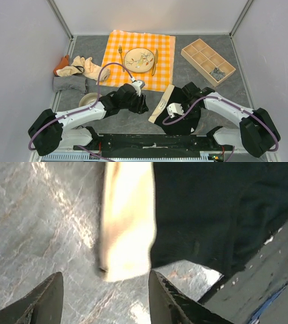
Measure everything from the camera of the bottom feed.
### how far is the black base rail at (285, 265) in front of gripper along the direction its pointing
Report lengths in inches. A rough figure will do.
4 inches.

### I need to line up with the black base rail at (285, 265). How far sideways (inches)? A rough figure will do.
Right 7 inches.

